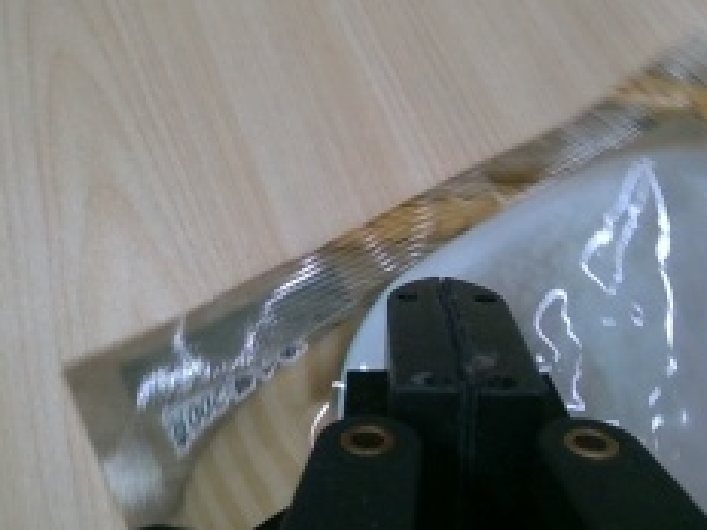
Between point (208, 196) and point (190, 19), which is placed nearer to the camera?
point (208, 196)

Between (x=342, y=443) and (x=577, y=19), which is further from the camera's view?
(x=577, y=19)

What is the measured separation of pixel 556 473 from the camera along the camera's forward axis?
6.5cm

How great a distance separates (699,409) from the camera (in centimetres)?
10.9

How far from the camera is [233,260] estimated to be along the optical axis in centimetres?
15.2

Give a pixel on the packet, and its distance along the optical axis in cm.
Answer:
[233, 376], 14.2 cm

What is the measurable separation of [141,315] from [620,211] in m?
0.104

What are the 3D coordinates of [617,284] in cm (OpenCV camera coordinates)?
(4.9, 0.4, 12.1)

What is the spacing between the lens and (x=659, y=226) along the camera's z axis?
0.121 metres

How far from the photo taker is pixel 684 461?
0.106 meters

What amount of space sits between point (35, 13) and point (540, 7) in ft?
0.450

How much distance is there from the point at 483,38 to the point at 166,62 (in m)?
0.082

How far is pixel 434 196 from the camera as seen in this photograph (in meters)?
0.151

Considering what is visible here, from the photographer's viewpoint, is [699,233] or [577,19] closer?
[699,233]

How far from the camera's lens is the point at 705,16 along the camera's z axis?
15.9 centimetres

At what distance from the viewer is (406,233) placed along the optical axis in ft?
0.487

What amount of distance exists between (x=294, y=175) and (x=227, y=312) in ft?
0.118

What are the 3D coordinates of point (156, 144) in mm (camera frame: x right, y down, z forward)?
(-48, -30, 166)
